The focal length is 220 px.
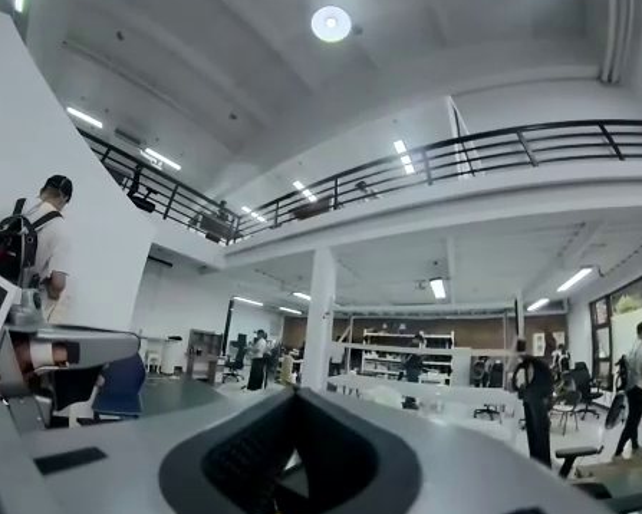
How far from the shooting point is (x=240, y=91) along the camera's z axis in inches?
162.58

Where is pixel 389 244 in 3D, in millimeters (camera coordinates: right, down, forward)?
(850, -158, 2653)

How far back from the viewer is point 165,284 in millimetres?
4174

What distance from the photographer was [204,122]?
15.740ft

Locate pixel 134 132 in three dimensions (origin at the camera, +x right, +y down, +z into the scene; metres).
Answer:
(-5.293, -3.830, 4.657)

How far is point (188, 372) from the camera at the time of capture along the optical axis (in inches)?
161.66

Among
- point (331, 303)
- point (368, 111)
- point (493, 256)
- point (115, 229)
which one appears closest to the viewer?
point (115, 229)

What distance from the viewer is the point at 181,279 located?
453.8cm

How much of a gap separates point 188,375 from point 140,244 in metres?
3.784

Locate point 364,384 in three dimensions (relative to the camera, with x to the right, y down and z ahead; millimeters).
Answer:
(541, 1502, 2319)

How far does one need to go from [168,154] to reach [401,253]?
23.285ft

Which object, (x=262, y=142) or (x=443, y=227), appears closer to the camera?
(x=443, y=227)

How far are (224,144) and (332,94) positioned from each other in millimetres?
3167

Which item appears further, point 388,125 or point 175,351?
point 388,125

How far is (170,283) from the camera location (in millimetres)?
4269

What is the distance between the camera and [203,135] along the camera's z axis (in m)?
5.147

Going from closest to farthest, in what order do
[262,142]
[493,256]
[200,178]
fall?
[493,256] < [262,142] < [200,178]

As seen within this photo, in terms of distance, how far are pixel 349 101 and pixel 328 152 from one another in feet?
6.685

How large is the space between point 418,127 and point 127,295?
21.117ft

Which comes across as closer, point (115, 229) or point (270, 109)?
point (115, 229)

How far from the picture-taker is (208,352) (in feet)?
15.436

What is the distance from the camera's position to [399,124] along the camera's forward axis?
16.133ft

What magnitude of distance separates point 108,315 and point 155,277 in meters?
3.061
